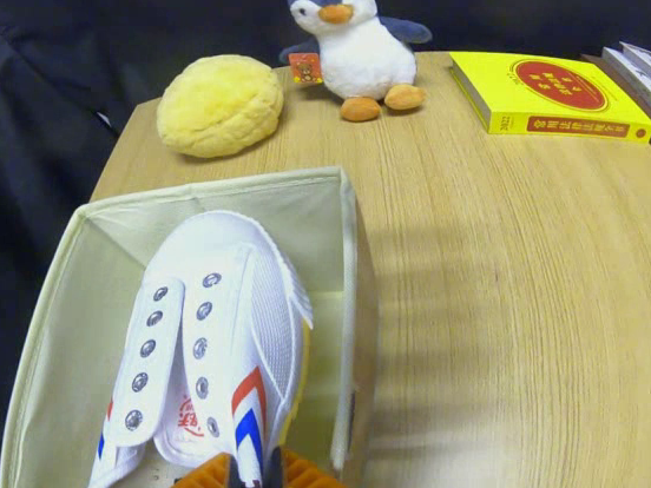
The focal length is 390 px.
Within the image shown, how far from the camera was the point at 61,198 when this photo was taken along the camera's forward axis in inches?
32.58

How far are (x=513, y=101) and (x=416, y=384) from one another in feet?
1.257

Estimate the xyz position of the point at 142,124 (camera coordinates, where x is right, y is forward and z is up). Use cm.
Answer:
(-31.6, 61.8, 26.1)

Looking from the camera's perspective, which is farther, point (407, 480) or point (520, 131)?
point (520, 131)

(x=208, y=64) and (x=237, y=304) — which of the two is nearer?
(x=237, y=304)

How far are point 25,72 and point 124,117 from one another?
0.317 m

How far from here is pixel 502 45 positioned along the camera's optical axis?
57.4 cm

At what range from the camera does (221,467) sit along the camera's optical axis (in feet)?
0.344

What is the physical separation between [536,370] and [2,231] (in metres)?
1.015

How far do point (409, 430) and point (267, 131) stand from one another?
405 millimetres

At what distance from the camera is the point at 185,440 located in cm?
12.6

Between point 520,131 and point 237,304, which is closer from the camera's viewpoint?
point 237,304

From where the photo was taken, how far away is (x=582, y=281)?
1.024 feet

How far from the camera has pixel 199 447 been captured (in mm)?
124

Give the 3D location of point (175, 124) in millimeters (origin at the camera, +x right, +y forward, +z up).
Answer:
(-171, 421, 171)

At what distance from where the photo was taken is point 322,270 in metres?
0.285

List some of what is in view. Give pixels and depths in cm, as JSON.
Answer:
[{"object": "open storage box", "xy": [43, 328], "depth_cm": 18.8}, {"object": "table", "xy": [550, 328], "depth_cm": 29.5}, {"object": "yellow plush", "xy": [219, 104], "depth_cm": 41.0}]

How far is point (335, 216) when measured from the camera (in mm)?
228
